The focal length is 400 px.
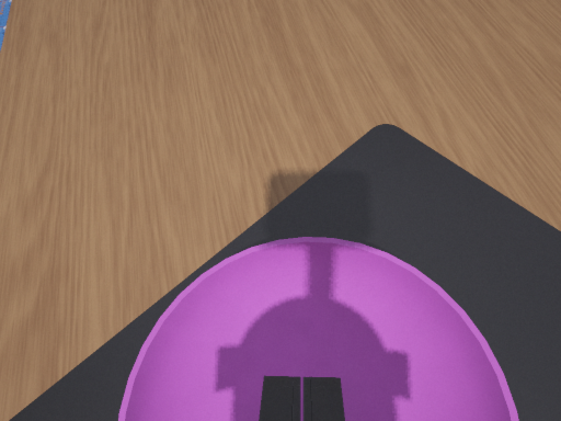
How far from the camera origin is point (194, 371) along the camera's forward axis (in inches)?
8.33

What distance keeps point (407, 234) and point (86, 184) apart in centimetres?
23.7

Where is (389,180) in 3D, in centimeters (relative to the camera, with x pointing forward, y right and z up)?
(28.3, 7.6, 2.1)

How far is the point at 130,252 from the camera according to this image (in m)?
0.273

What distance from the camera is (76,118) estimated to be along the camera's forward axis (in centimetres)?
34.7

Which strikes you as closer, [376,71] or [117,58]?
[376,71]

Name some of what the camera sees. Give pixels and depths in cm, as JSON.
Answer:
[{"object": "bowl", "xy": [317, 332], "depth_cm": 22.8}]

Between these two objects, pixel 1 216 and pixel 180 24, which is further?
pixel 180 24

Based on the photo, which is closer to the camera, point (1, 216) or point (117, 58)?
point (1, 216)

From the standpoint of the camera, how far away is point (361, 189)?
0.281m

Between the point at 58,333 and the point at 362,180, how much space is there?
0.719 feet

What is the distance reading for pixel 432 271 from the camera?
0.245 metres

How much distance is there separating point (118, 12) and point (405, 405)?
17.55 inches

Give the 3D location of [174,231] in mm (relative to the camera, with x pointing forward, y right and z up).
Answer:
(278, -73, -15)

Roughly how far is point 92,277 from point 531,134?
0.323 metres

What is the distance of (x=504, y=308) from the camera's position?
23.0 cm

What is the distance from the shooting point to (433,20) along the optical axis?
37.3 cm

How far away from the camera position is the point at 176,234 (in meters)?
0.277
